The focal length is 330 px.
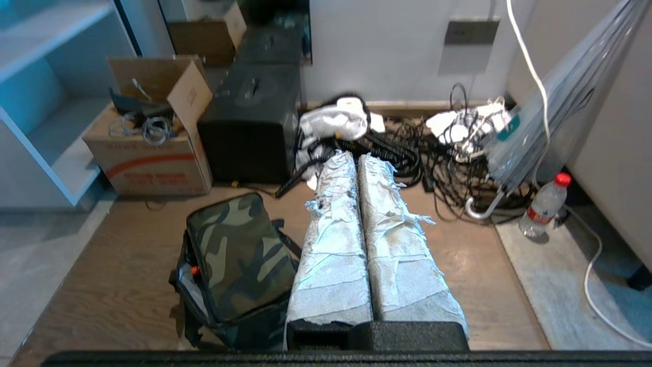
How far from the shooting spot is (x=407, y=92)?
1292 mm

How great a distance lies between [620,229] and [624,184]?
10.9cm

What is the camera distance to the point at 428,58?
1197mm

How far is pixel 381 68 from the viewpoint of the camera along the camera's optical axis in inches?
48.21

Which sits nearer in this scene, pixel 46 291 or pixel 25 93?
pixel 46 291

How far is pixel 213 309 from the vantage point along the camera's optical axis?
0.64 m

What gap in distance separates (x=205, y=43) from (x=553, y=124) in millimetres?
1138

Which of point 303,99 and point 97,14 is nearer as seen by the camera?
point 97,14

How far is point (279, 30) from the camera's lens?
3.730 feet

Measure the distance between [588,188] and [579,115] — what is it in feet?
0.69

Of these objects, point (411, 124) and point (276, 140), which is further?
point (411, 124)

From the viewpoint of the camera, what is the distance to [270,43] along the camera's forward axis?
125.7 cm

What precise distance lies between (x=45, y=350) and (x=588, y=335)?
1219mm

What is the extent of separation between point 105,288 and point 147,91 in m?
0.61

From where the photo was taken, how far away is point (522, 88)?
1173 mm

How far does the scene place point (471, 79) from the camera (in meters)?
1.25

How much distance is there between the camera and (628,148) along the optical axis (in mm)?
750

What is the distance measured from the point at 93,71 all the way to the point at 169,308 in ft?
3.17

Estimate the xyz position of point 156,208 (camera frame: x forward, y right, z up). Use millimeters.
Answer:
(1030, -539, -70)

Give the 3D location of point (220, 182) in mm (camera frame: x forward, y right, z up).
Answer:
(1097, -359, 12)

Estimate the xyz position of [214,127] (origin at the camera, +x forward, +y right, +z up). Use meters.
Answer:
(0.936, -0.323, 0.166)
